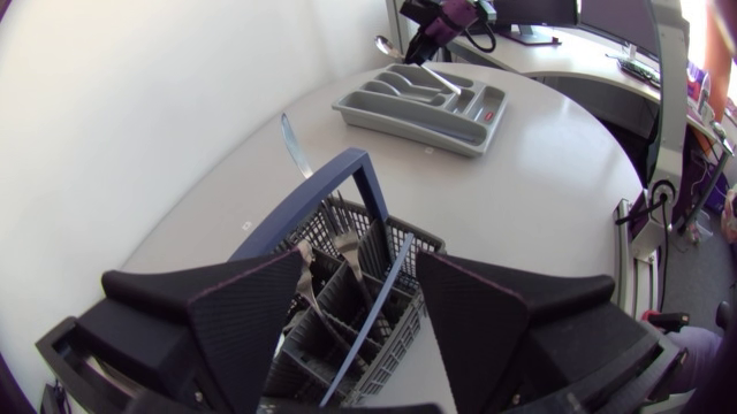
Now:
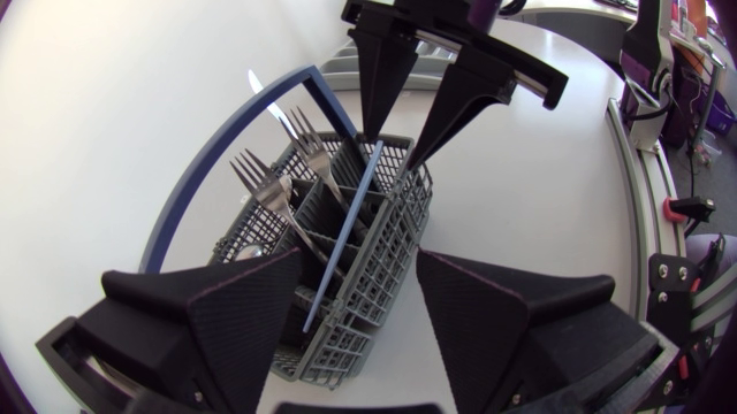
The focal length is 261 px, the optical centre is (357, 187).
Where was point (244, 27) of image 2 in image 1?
[274, 32]
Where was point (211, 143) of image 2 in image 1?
[252, 248]
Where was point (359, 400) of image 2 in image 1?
out of view
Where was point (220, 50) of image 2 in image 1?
[244, 52]
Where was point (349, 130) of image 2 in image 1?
[382, 215]
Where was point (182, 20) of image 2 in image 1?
[211, 11]
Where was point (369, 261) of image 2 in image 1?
[385, 357]
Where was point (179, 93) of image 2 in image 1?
[193, 91]
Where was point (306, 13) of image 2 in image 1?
[338, 28]
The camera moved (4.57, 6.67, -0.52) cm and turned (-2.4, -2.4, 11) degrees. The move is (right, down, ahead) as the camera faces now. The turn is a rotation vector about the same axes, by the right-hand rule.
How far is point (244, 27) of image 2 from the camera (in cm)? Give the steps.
In image 1: (274, 32)
Lens distortion: too large to triangulate
Depth ≈ 65.4 cm
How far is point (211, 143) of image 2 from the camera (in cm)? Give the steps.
In image 1: (252, 248)
Lens distortion: too large to triangulate
Depth ≈ 14.4 cm
